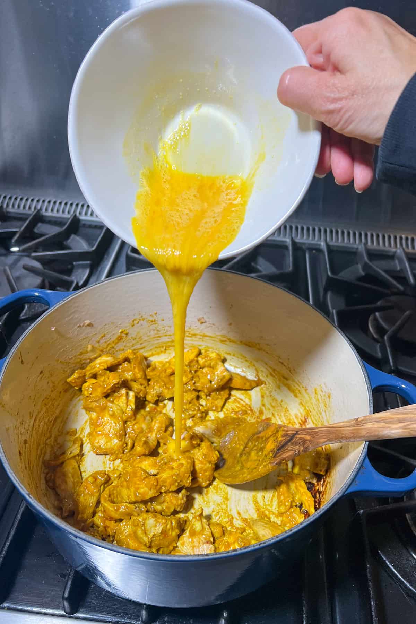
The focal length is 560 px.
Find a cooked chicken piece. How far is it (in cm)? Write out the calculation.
Location: (98, 367)
Endpoints: (68, 382), (131, 351)
Span in the image = √((131 − 68)² + (382 − 351)²) = 70 px
True span ≈ 5.0 cm
Distance from the camera = focal length × true span ÷ span in the image = 560 × 5.0 ÷ 70 = 40.0 cm
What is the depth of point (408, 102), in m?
0.259
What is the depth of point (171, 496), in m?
0.336
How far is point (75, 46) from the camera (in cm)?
42.3
